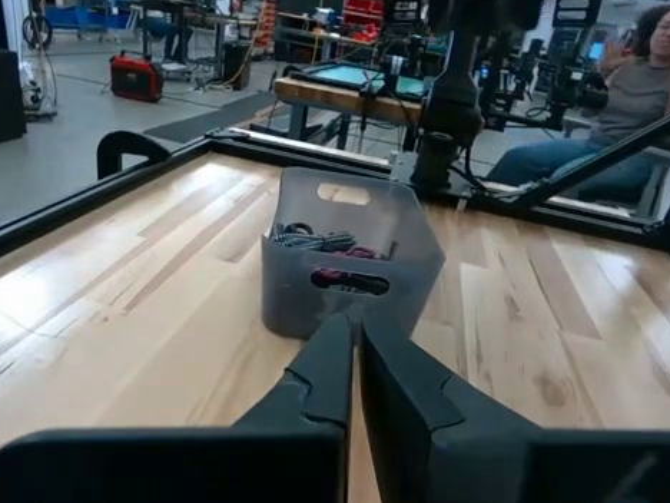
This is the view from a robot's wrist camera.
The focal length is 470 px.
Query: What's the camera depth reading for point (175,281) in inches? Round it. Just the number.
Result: 16
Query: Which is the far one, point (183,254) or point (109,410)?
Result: point (183,254)
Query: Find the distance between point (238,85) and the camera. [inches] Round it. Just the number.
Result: 205
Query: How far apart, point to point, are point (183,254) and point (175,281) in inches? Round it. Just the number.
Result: 2
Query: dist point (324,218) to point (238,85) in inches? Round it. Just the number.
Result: 204
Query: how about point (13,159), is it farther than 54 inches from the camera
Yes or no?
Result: Yes.
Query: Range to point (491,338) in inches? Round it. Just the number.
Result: 16
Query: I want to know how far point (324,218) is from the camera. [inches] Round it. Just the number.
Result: 19
